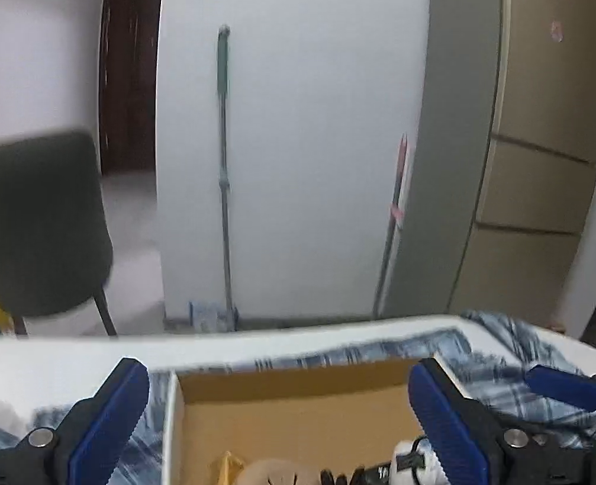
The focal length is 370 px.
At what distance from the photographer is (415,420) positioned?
0.953ft

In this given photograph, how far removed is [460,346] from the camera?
0.40 metres

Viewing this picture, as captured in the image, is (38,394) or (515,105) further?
(515,105)

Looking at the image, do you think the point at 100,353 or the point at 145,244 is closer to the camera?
the point at 100,353

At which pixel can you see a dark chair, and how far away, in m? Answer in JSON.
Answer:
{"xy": [38, 230], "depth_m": 0.749}

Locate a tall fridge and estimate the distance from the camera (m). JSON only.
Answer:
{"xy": [529, 111], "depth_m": 0.796}

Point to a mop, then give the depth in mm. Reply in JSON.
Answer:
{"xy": [224, 170], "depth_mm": 1234}

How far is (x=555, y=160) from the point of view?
2.827ft

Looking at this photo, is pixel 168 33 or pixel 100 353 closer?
pixel 100 353

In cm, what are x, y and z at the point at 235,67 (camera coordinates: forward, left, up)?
(111.8, 20.5, 59.3)

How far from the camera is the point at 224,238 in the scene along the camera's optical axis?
4.417 ft

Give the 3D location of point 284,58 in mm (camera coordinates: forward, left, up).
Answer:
(1128, 40, 628)

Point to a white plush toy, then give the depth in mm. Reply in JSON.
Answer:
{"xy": [411, 472], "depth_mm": 198}

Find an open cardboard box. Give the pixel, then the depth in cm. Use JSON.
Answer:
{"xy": [177, 455], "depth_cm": 21.5}

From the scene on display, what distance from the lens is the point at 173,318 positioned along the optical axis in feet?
4.84

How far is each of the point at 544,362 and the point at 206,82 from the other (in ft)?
3.92

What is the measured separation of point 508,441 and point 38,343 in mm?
434

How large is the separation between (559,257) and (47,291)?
1.62 m

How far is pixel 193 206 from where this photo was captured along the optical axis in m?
1.29

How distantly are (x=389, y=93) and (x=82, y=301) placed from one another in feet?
4.09

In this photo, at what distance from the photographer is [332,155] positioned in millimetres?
1293

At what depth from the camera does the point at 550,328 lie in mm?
1237
